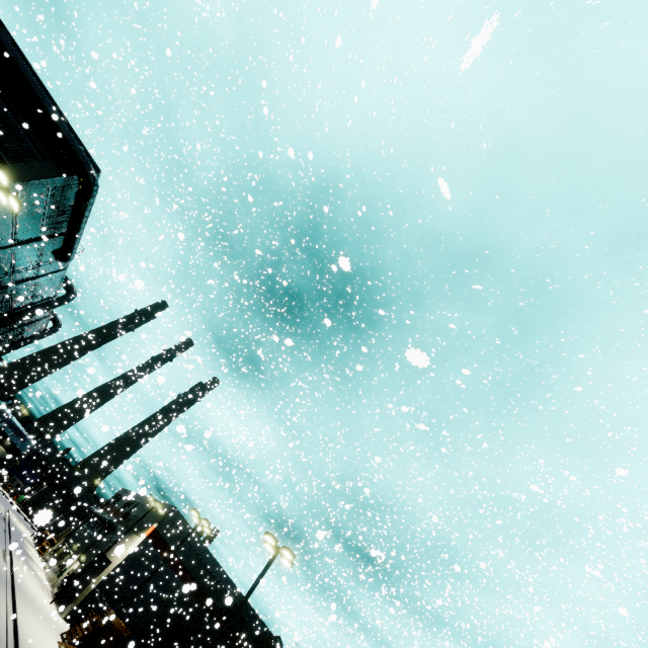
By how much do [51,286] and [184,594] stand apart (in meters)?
34.6

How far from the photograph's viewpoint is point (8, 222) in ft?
65.8

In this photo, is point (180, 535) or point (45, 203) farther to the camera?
point (180, 535)

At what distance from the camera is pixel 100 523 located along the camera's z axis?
128ft

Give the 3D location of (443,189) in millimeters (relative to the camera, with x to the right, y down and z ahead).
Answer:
(626, -700, 1690)

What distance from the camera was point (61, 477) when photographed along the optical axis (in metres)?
74.9

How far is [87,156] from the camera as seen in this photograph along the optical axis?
1992 cm

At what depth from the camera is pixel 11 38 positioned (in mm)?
18578

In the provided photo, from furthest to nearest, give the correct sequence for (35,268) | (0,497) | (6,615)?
(0,497) > (35,268) > (6,615)

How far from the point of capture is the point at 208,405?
950 cm

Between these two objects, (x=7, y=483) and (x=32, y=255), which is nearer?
(x=32, y=255)

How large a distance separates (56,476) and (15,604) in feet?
237

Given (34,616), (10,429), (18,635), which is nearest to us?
(18,635)

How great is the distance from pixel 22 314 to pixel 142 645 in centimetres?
3341

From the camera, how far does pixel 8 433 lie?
2849 inches

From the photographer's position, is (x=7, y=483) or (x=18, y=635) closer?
(x=18, y=635)

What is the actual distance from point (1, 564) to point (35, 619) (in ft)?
23.9

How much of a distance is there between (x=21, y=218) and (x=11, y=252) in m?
4.16

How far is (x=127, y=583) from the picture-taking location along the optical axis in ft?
100

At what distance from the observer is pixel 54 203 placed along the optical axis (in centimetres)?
2073

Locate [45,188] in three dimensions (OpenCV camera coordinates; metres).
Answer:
(-16.55, -8.02, 19.22)

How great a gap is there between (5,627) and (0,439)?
274 ft

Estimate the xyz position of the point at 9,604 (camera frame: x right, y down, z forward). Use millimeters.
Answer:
(-18633, 16653, 19203)
